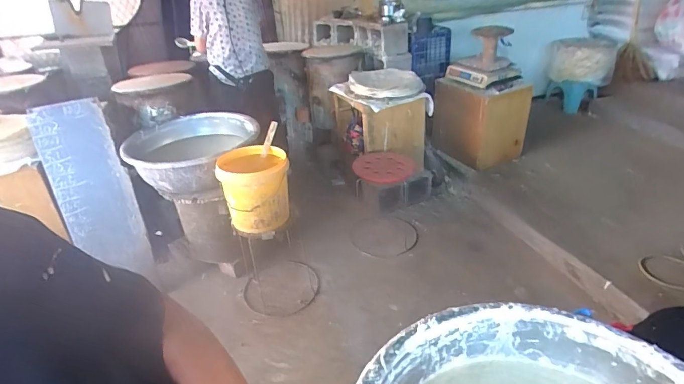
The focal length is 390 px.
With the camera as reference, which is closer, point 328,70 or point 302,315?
point 302,315

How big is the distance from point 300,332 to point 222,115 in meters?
1.07

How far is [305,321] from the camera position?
5.334ft

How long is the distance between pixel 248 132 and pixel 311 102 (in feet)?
2.52

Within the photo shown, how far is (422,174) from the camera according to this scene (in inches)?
89.93

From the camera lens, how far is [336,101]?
7.607 feet

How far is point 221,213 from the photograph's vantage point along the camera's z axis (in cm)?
170.2

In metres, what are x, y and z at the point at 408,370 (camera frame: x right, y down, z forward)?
(0.112, 0.302, 0.664)

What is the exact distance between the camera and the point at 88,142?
1.60 m

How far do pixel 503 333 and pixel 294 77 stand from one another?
2.15m

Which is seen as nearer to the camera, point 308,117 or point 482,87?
point 482,87

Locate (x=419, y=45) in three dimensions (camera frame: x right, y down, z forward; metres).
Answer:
(0.523, -0.987, 2.641)

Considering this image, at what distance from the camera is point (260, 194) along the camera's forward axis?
1.38 metres

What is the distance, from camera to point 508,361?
731 millimetres

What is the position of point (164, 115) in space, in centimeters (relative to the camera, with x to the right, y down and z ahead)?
(-83.2, -36.2, 184.0)

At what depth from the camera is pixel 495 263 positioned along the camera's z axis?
194.2 centimetres

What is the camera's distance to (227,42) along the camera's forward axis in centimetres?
218.4

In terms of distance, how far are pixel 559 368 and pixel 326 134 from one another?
2150 millimetres

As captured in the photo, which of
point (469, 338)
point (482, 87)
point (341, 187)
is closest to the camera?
point (469, 338)

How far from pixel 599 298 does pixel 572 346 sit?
107.5 centimetres

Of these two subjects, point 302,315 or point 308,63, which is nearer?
point 302,315

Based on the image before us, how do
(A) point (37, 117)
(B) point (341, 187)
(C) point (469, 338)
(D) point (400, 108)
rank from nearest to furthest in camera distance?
1. (C) point (469, 338)
2. (A) point (37, 117)
3. (D) point (400, 108)
4. (B) point (341, 187)

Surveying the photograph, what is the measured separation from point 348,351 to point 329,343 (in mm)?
81
